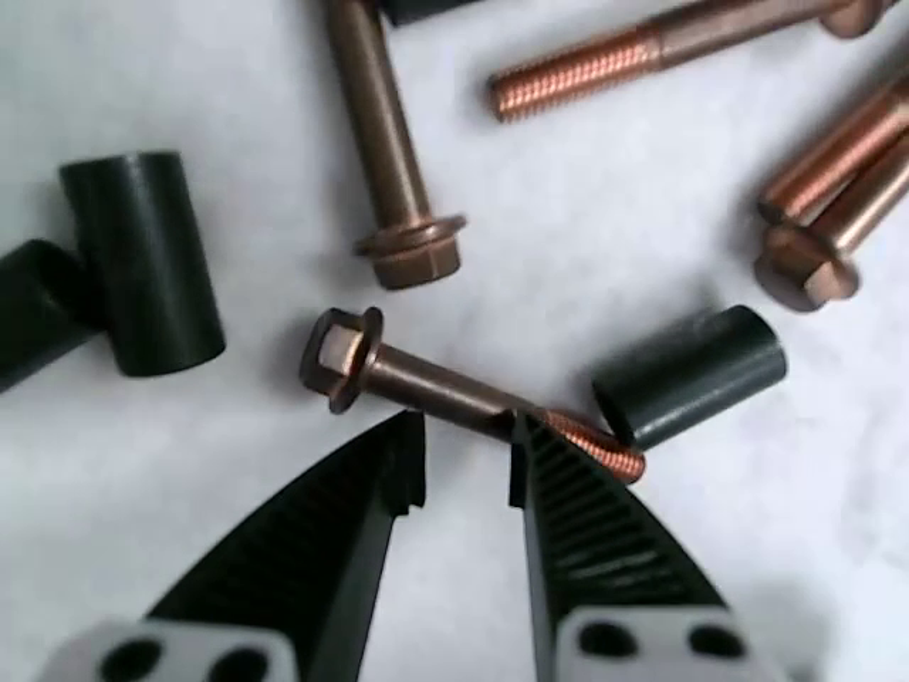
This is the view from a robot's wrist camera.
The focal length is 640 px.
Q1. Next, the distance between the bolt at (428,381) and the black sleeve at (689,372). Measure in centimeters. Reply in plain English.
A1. The Euclidean distance from the bolt at (428,381) to the black sleeve at (689,372) measures 5.0 centimeters.

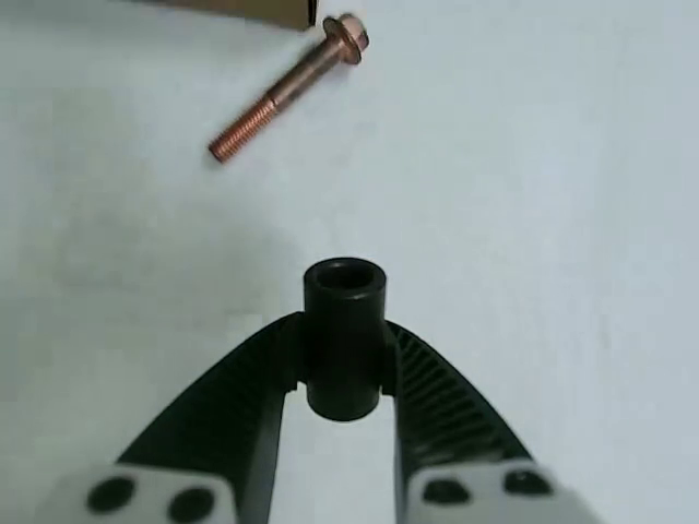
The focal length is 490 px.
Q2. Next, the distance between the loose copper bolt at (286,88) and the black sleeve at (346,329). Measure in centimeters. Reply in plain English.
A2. The Euclidean distance from the loose copper bolt at (286,88) to the black sleeve at (346,329) measures 11.3 centimeters.

